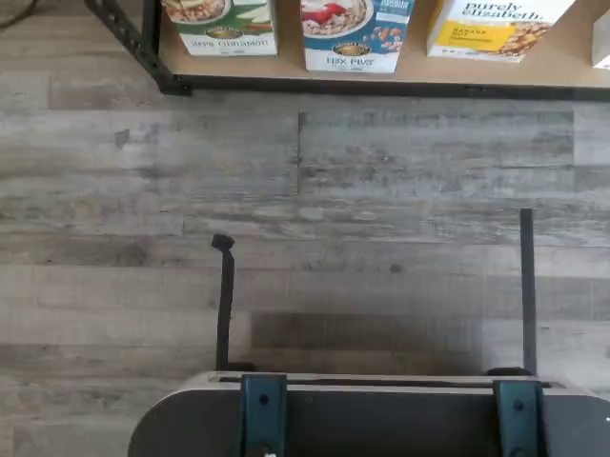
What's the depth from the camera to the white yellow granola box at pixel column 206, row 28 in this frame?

About 73.3 cm

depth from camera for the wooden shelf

About 82.5 cm

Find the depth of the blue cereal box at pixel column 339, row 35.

About 71.2 cm

